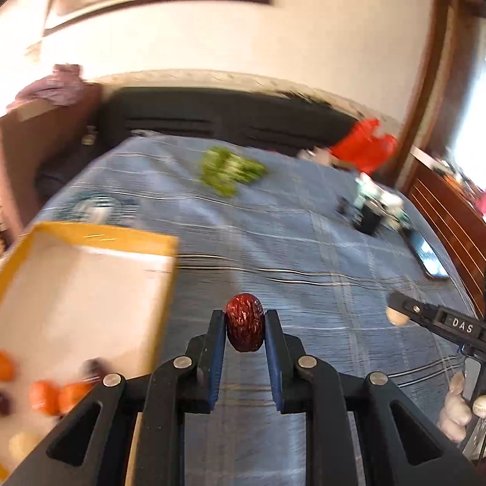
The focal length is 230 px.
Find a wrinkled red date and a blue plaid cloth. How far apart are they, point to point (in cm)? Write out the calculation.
Wrinkled red date: at (245, 320), depth ≈ 11.3 cm
Blue plaid cloth: at (278, 242), depth ≈ 34.2 cm
Difference in the image plane ≈ 7.1 cm
Depth difference = 34.2 - 11.3 = 22.9 cm
Distance = √(difference in the image plane² + depth difference²) = √(7.1² + 22.9²) = 24.0 cm
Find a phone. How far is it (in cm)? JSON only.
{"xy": [420, 248], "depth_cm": 39.3}
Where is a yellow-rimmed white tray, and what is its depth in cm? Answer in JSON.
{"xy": [78, 292], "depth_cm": 22.1}
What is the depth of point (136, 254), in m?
0.272
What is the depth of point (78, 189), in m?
0.350
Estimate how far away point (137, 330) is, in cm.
21.0
